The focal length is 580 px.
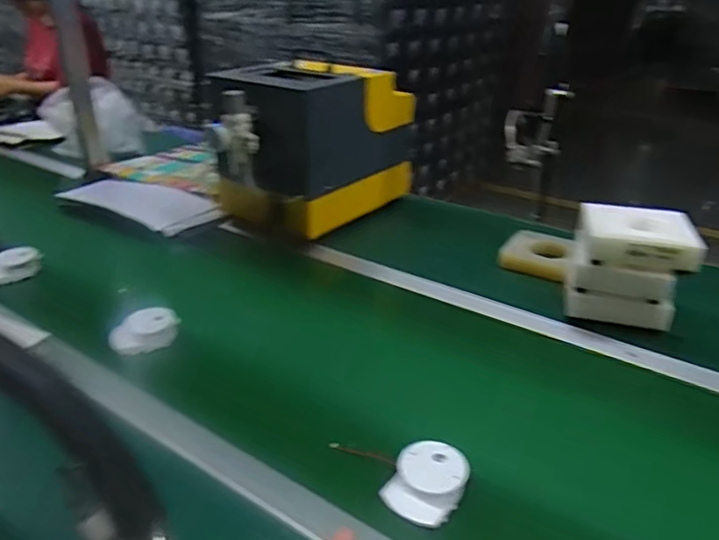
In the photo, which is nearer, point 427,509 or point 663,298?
point 427,509

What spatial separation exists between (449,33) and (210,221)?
1813mm

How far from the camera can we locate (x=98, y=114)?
4.317ft

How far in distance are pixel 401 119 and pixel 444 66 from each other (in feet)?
5.201

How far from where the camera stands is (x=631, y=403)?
0.893 m

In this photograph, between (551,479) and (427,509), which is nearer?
(427,509)

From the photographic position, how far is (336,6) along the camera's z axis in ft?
7.588

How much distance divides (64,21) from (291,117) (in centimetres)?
58.1

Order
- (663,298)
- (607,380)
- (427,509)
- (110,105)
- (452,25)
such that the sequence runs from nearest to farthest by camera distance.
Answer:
(427,509), (663,298), (607,380), (110,105), (452,25)

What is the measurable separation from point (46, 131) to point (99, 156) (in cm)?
42.0

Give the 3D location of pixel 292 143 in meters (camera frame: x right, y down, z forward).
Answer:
(-0.114, -0.215, 0.985)

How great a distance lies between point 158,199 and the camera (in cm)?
114.4

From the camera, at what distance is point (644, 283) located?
78.8cm

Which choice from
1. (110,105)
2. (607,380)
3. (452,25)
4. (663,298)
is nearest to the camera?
(663,298)

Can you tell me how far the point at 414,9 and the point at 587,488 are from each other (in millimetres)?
2015

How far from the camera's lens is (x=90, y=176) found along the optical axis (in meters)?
1.318

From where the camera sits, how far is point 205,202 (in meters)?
1.135

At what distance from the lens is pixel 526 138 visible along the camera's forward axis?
103.7 cm

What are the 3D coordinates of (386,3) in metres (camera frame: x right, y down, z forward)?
(0.104, -1.031, 2.245)

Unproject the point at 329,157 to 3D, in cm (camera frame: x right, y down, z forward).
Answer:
(-5.3, -19.9, 102.1)

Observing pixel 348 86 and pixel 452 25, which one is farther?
pixel 452 25

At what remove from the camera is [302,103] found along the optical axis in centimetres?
94.9

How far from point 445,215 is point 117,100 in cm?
97.4
